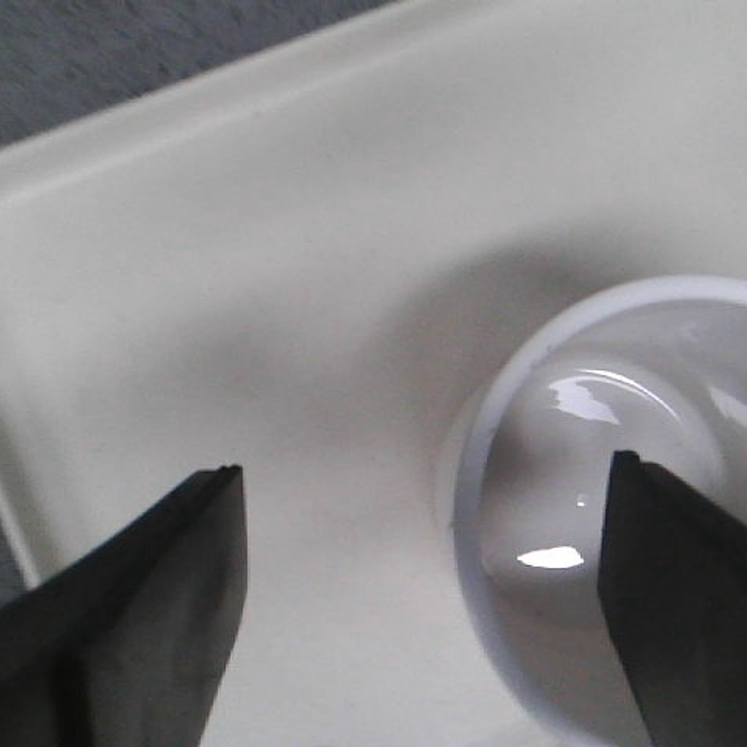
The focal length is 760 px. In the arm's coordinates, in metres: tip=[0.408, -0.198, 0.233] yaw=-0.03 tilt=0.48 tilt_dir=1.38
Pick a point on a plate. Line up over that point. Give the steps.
Plate: at (240, 263)
Spot straight below the gripper: (383, 498)
Offset right in the picture ≈ -0.044 m
Offset up in the picture ≈ 0.066 m
Picture right, in the arm's axes = (cos(yaw), sin(yaw)) = (cos(-0.03), sin(-0.03)) = (1.000, -0.030)
Picture up, in the arm's axes = (-sin(yaw), cos(yaw)) = (0.030, 1.000)
Move = offset right · picture right + offset up · picture up = -0.044 · (1.000, -0.030) + 0.066 · (0.030, 1.000) = (-0.042, 0.067) m
Target = tip + move = (0.408, -0.198) + (-0.042, 0.067) = (0.366, -0.131) m
Length of the move = √((-0.042)² + 0.067²) = 0.079 m
Already lined up (within 0.02 m)? 0.079 ≥ 0.02, so no
